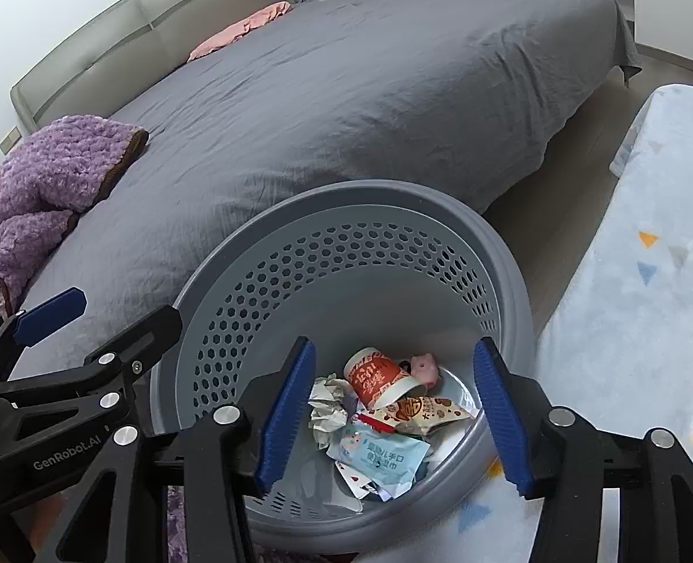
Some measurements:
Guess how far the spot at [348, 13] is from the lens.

90.2 cm.

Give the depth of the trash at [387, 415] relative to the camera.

33.2 cm.

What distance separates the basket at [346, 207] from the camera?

29.6 cm.

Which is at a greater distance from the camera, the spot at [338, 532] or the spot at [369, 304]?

The spot at [369, 304].

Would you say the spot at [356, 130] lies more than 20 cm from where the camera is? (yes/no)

Yes.

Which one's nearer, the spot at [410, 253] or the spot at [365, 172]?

The spot at [410, 253].

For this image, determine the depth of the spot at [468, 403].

38.0 cm.

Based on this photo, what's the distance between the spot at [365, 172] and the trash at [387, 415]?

26.7 cm.

